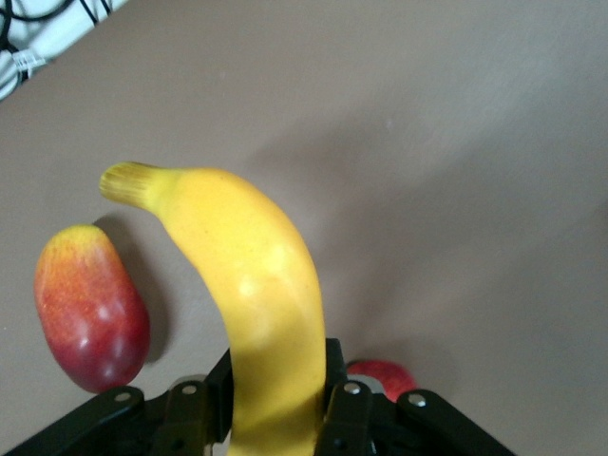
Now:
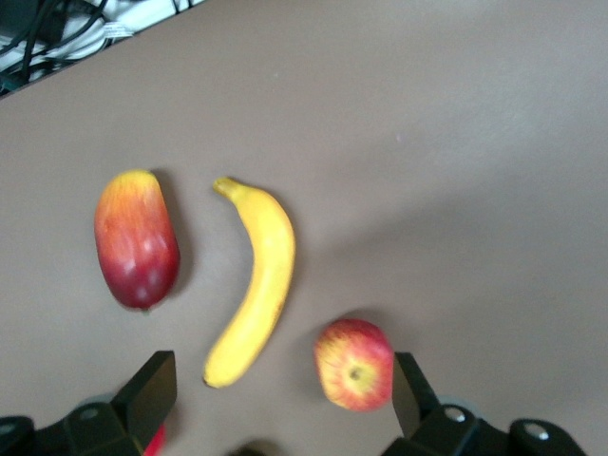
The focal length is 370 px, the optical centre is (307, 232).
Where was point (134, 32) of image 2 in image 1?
[49, 59]
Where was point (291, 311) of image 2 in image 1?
hidden
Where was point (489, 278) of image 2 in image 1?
[537, 281]
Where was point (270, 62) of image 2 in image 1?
[213, 61]
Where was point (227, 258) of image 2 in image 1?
[206, 307]
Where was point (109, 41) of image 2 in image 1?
[24, 74]
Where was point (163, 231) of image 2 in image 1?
[117, 293]
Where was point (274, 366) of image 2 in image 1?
hidden
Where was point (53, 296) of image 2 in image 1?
[20, 381]
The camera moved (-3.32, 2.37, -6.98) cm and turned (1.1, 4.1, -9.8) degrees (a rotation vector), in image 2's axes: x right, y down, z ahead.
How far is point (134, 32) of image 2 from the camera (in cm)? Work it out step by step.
Same point in image 1: (49, 59)
Lens distortion: small
With the camera's turn undone = (49, 59) rotated by (-1.1, -4.1, 9.8) degrees = (45, 14)
Shift in x = 45 - 134 = -89 px
Pixels from centre = 45 - 307 = -262 px
Depth = (focal length * move right - pixels from centre * move ahead) / shift = (370 * (-3.32) - (-262) * (-6.98)) / (-89) = (-1228.4 - 1828.76) / (-89) = -3057.16 / (-89) = 34.4 cm
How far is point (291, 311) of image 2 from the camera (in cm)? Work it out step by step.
Same point in image 1: hidden, so can't triangulate
Depth by eye ~ 35.4 cm
